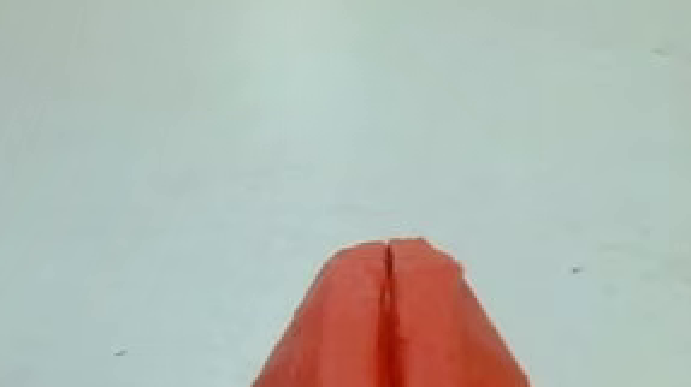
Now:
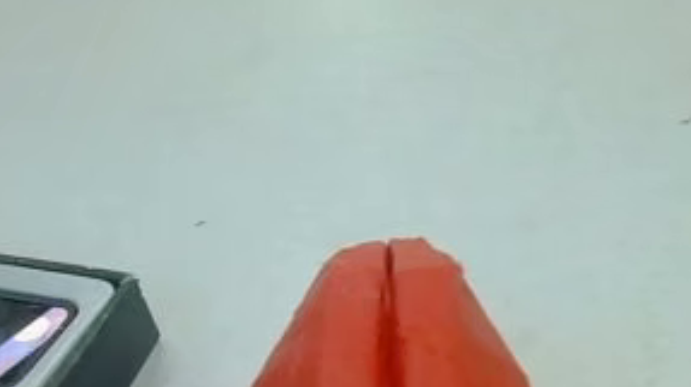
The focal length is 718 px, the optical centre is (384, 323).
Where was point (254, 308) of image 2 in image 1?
out of view
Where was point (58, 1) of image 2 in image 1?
[0, 113]
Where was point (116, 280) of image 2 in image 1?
out of view
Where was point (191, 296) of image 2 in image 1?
out of view
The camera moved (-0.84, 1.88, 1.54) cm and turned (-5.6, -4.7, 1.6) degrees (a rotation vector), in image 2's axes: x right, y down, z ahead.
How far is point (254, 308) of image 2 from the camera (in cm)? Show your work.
In image 1: out of view, so can't triangulate
Depth ≈ 18.0 cm
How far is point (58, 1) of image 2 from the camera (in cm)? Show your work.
In image 1: (0, 113)
Lens distortion: small
Corrected for the turn = (0, 113) rotated by (5.6, 4.7, -1.6) degrees = (55, 55)
Parallax in y = 55 - 1 = 54 px
Pixels from centre = 55 - 323 = -268 px
Depth = (focal length * move down - pixels from centre * move ahead) / parallax = (718 * 1.88 - (-268) * 1.54) / 54 = (1349.84 - (-412.72)) / 54 = 1762.56 / 54 = 32.6 cm
